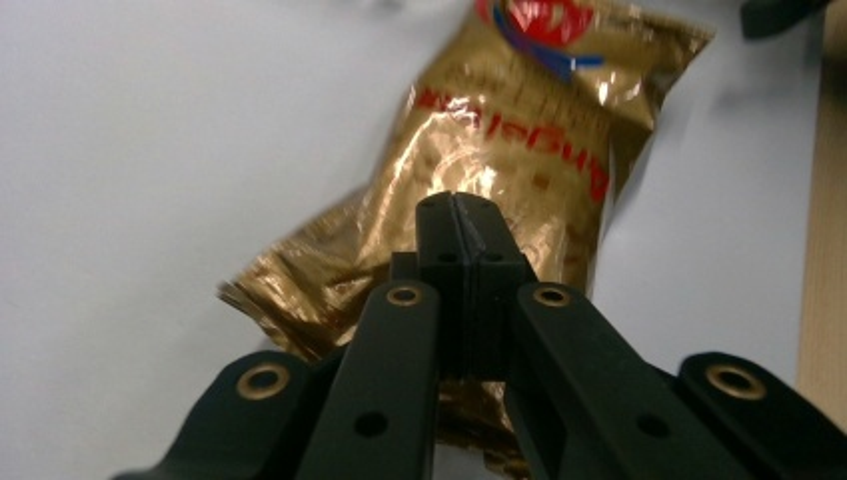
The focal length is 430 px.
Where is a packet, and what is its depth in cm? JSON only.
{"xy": [524, 125], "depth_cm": 13.2}
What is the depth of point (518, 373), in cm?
7.7
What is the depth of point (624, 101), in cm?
14.6
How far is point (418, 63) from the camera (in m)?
0.201
